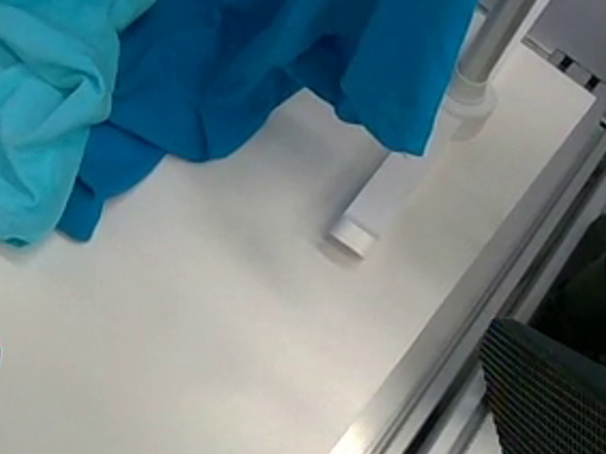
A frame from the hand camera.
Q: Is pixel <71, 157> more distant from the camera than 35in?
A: no
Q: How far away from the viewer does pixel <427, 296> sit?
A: about 56.4cm
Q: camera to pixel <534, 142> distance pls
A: about 68.2cm
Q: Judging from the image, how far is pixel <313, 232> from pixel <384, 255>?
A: about 5.1cm
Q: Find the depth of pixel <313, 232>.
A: about 56.3cm
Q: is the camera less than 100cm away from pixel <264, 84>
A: yes
